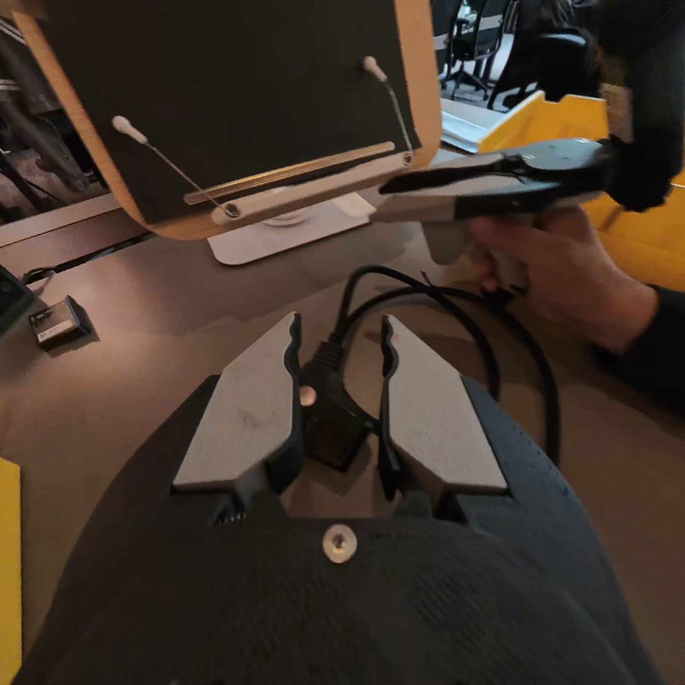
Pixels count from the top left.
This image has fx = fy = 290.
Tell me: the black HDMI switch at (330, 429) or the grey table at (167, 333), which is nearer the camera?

The black HDMI switch.

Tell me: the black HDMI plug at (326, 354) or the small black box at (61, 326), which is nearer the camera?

The black HDMI plug.

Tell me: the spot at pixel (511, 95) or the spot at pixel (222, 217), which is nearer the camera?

The spot at pixel (222, 217).

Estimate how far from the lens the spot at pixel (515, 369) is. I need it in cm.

25 cm.

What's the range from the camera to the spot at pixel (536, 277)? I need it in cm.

22 cm.

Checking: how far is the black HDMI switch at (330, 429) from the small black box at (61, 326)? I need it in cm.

29 cm.

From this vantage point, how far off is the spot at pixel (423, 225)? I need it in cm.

22 cm.

